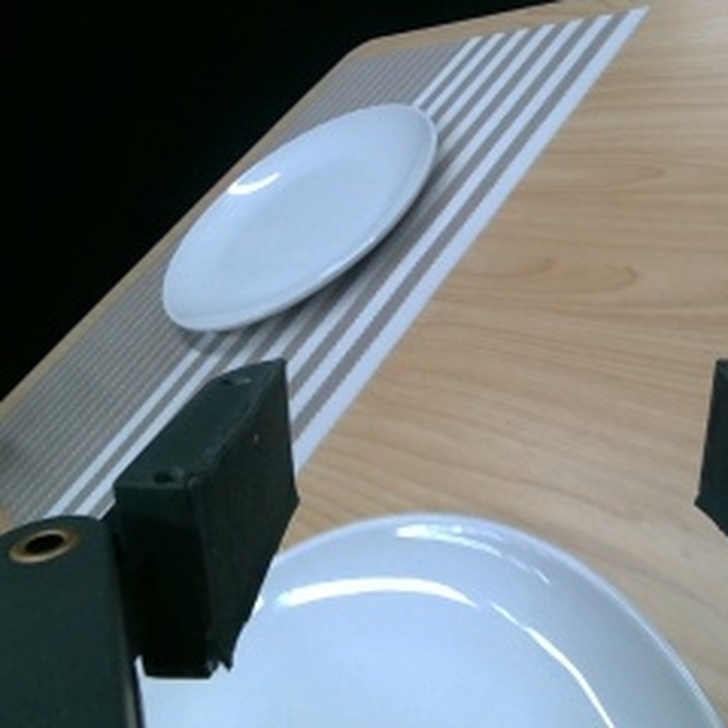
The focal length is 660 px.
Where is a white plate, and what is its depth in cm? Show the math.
Pixel: (320, 201)
Opposite edges: (164, 307), (434, 127)
Apparent span = sqrt((434 - 164)^2 + (307 - 127)^2) = 324 px
Real span ≈ 20.0 cm
Distance from the camera = focal length * real span / apparent span = 660 * 20.0 / 324 = 40.7 cm
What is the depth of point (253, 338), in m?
0.369
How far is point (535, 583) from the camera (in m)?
0.178
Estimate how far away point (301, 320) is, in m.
0.358
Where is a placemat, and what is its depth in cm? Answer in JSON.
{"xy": [495, 83], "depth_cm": 43.3}
